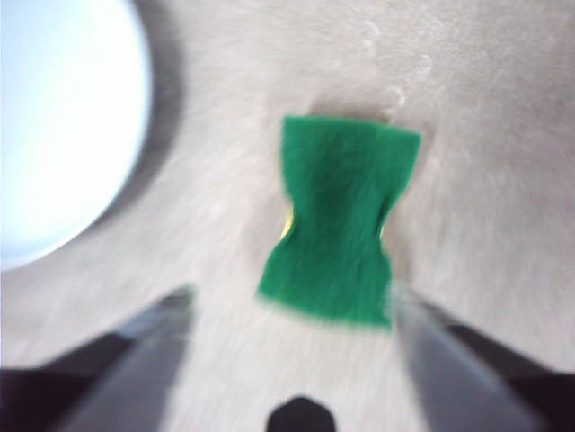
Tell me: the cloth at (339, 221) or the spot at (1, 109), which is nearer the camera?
cloth at (339, 221)
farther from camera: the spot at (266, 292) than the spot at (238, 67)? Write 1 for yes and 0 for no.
0
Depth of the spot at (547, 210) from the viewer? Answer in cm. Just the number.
20.9
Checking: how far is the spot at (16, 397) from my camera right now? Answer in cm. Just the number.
5.6
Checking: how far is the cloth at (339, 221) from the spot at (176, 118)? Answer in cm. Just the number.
11.7
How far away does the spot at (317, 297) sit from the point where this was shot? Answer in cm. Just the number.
19.2
